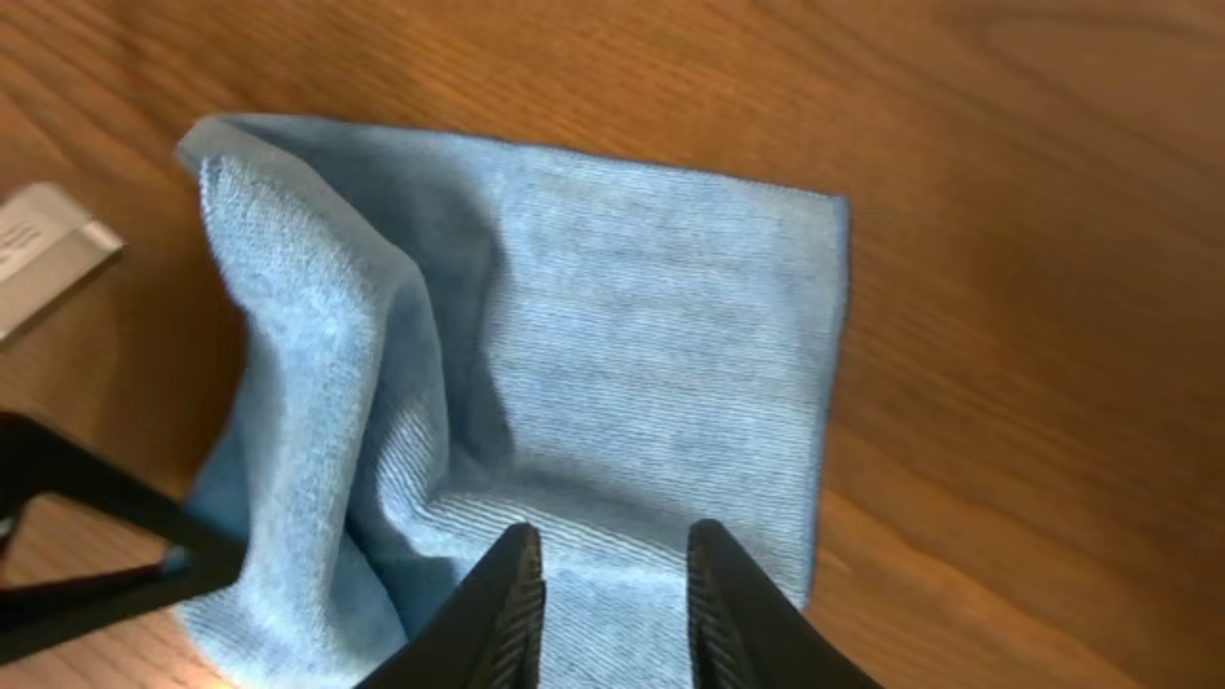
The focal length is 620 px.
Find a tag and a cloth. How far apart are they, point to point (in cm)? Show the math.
Tag: pixel (58, 245), depth ≈ 16.8 cm
Cloth: pixel (546, 314), depth ≈ 25.7 cm
Offset across the image ≈ 12.6 cm
Depth offset = 25.7 - 16.8 = 8.9 cm
Distance = sqrt(offset across the image^2 + depth offset^2) = sqrt(12.6^2 + 8.9^2) = 15.4 cm
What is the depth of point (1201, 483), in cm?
24.2
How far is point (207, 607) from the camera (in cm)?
21.2
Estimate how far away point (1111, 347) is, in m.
0.252
